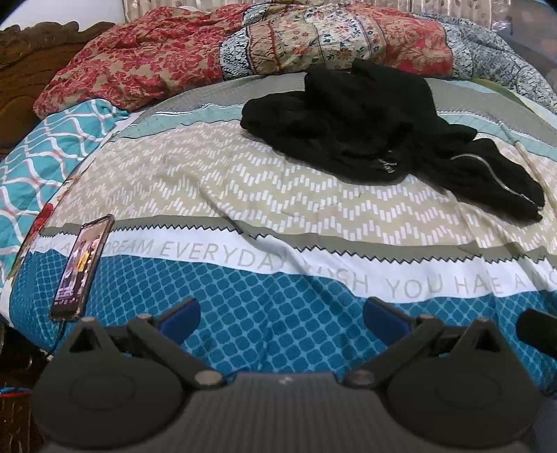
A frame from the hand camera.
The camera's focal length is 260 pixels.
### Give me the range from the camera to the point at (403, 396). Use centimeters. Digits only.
4.9

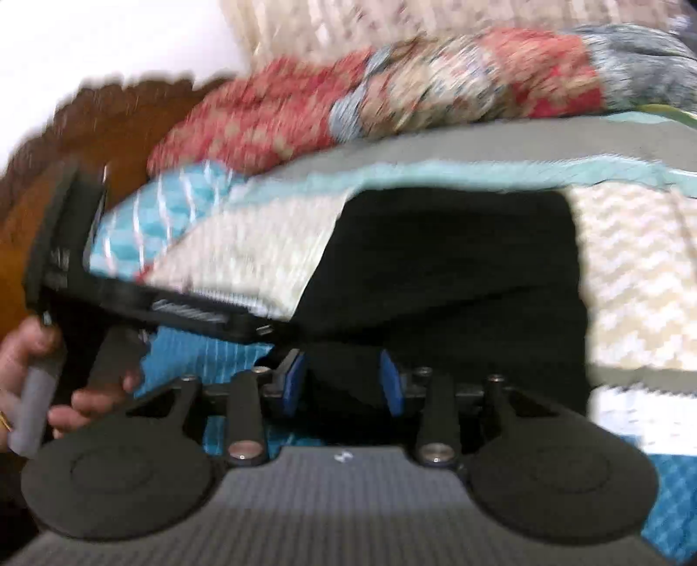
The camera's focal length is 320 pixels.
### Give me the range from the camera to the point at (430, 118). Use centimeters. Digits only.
65.1

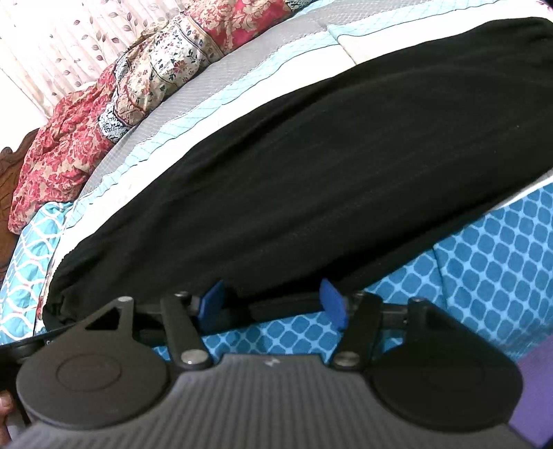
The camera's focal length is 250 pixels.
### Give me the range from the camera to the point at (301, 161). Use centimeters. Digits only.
18.9

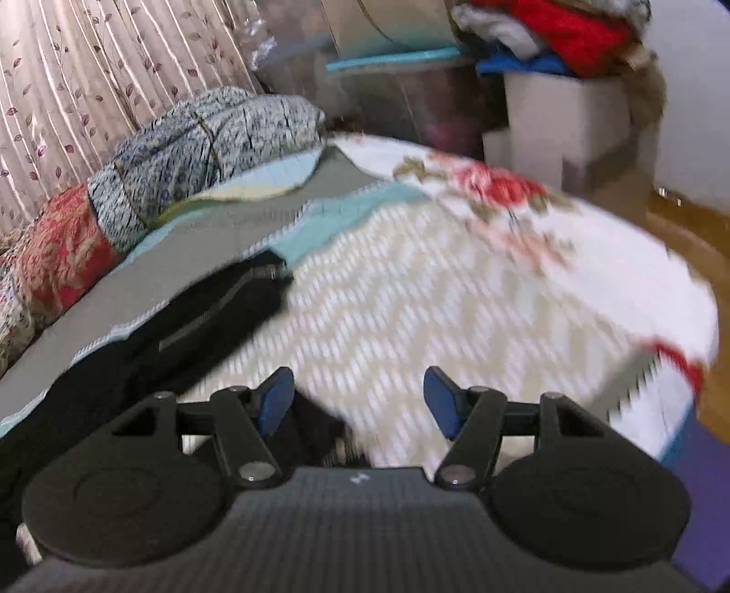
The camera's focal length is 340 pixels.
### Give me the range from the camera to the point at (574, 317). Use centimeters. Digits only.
18.9

